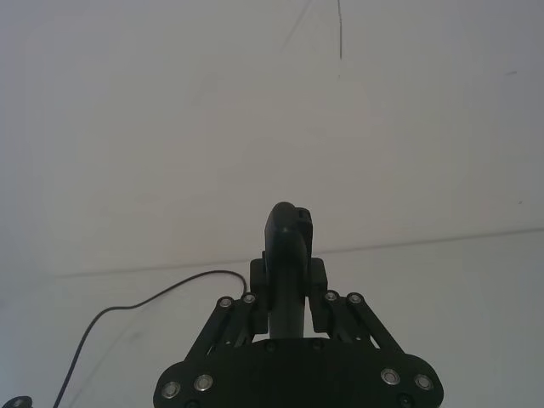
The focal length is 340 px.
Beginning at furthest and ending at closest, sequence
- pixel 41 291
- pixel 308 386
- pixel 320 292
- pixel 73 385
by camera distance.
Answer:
pixel 41 291 → pixel 73 385 → pixel 320 292 → pixel 308 386

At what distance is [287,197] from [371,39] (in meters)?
0.290

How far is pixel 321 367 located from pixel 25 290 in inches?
39.27

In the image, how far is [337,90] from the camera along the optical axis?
0.523 metres

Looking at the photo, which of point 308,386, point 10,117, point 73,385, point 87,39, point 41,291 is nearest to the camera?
point 308,386

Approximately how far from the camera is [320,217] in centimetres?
62.7

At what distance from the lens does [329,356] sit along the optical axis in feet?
0.360

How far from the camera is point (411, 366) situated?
10.5cm

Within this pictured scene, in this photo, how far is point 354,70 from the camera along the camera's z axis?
0.507m

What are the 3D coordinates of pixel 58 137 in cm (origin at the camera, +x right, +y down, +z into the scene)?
(-41.0, -12.7, 63.0)

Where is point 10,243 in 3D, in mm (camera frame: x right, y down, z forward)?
(-619, 93, 778)

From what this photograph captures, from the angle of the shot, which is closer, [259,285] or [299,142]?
[259,285]

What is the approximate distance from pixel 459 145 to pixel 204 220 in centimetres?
47.5

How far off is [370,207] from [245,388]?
539mm

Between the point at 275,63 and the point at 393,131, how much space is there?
0.217 meters

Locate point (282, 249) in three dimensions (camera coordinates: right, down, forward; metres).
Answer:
(0.004, 0.020, 0.149)

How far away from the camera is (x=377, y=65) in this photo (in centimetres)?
49.9

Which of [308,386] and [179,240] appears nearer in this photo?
[308,386]

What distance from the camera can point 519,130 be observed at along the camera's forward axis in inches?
20.07

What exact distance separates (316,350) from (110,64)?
0.597 metres

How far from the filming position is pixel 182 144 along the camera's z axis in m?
0.602

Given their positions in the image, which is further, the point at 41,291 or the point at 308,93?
the point at 41,291

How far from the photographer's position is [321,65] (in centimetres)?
51.0
